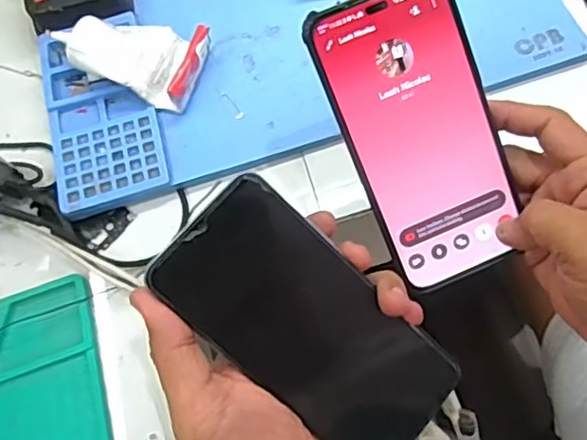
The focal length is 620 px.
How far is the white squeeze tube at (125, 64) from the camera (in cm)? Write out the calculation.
Endpoints: (50, 36), (209, 50)
Physical span ≈ 11.2 cm
Apparent span = sqrt((209 - 50)^2 + (50 - 36)^2) = 160 px
Depth = focal length * physical span / apparent span = 620 * 11.2 / 160 = 43.4 cm
